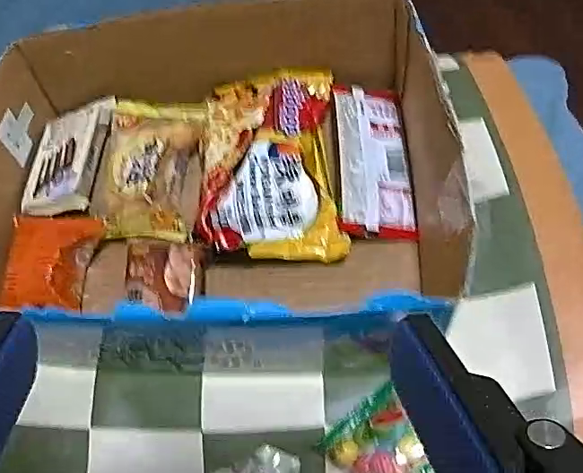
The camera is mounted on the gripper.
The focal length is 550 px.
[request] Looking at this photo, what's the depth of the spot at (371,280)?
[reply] 37.0 cm
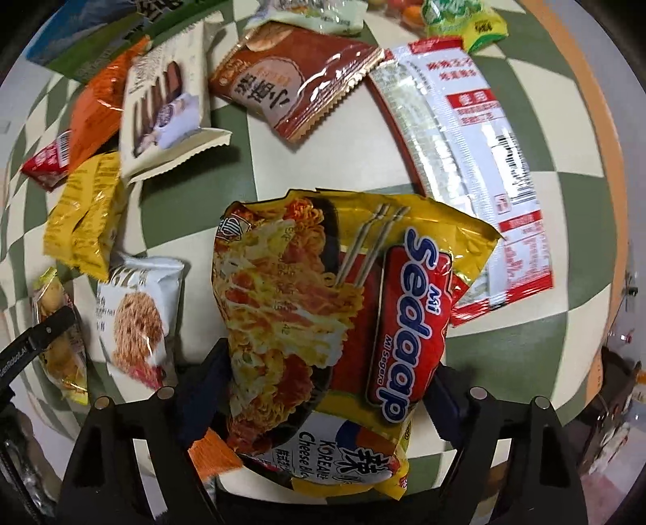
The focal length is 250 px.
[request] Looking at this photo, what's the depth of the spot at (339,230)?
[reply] 7.6 cm
